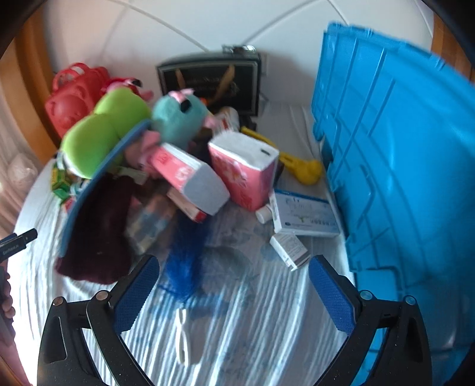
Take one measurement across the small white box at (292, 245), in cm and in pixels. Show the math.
Physical size ~ 3.7 cm
Endpoints: (279, 256), (300, 240)
Size in pixels = sqrt((300 - 279)**2 + (256 - 240)**2) = 26 px
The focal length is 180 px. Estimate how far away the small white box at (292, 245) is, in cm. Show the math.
Distance = focal length * physical size / size in pixels = 180 * 3.7 / 26 = 25.6 cm
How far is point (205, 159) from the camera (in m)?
0.34
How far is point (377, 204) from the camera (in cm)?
13.5
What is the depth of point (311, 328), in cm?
19.9
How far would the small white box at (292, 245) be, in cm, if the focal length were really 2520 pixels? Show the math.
Distance = focal length * physical size / size in pixels = 2520 * 3.7 / 26 = 358.6 cm
